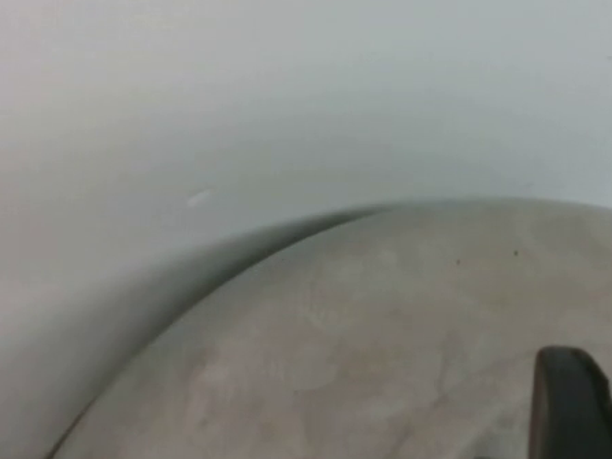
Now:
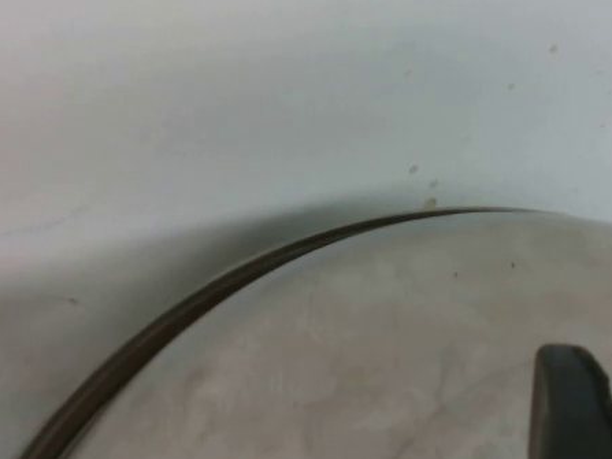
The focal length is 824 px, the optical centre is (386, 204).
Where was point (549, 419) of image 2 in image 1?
on the gripper
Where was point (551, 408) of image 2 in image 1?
on the gripper
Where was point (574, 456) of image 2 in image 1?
on the gripper
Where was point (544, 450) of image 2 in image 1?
on the gripper
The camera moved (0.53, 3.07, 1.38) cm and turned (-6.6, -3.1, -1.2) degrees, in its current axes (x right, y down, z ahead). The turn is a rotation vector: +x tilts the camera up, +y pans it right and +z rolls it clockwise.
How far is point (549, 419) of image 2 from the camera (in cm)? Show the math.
In image 1: it moves with the camera, so can't triangulate
Depth ≈ 9.1 cm
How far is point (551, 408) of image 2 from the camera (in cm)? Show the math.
In image 1: it moves with the camera, so can't triangulate
Depth ≈ 9.3 cm
